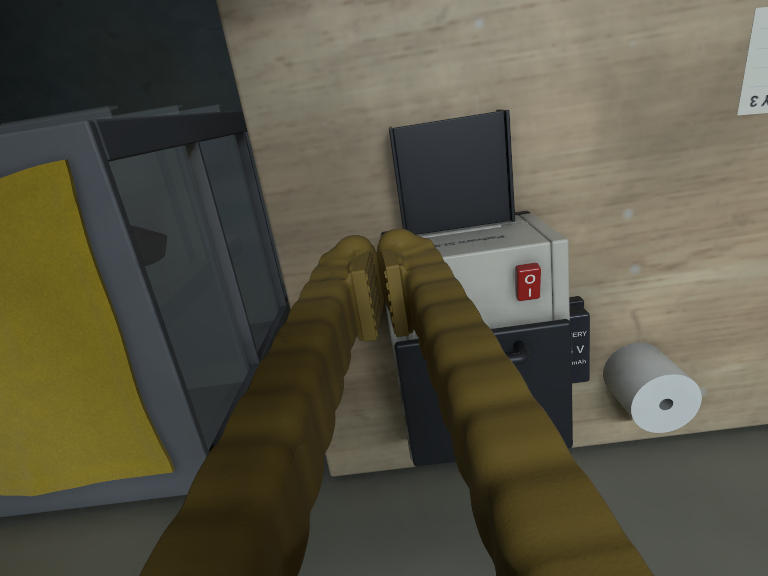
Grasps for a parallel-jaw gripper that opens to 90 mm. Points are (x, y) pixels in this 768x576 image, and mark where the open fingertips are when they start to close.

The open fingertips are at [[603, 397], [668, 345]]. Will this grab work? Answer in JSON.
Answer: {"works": true}

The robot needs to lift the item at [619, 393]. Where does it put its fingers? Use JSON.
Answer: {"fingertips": [[611, 412], [685, 357]]}

